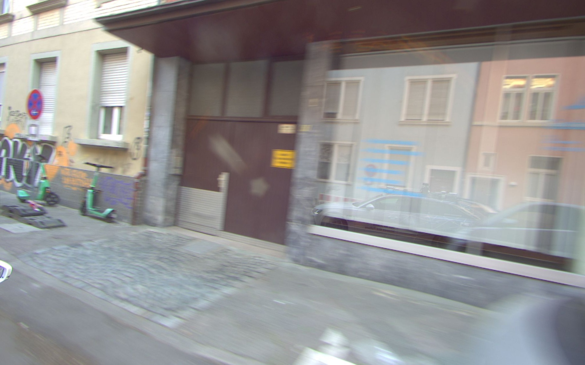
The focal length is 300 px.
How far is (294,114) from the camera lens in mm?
5294

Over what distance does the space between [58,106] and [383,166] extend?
27.8 ft

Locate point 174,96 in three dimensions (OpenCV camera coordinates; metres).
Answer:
(-2.40, -1.82, 6.05)

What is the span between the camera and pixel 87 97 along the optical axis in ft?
24.2

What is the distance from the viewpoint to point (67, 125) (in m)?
7.74

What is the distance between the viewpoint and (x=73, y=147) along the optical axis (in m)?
7.61

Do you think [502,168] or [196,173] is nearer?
[502,168]

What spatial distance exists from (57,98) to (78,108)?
1.03 metres

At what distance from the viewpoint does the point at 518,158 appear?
13.1 ft

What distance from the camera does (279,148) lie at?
534 centimetres

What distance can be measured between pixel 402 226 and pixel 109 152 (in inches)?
256

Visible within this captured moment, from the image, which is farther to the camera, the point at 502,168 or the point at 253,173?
the point at 253,173

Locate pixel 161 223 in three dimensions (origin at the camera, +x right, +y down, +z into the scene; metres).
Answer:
(-2.71, 0.64, 6.15)

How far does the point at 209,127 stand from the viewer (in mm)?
6038

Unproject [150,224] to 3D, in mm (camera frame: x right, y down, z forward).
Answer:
(-2997, 676, 6307)

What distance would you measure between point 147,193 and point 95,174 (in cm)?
136

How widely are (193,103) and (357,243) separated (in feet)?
15.1

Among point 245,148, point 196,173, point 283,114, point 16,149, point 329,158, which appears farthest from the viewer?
point 16,149

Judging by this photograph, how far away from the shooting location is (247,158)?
5.65 m

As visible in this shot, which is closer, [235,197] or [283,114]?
[283,114]

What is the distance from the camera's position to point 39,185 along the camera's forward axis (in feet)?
23.9

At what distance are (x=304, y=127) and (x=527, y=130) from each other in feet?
9.83

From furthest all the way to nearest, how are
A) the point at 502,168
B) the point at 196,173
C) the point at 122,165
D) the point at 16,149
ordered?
the point at 16,149 > the point at 122,165 > the point at 196,173 > the point at 502,168
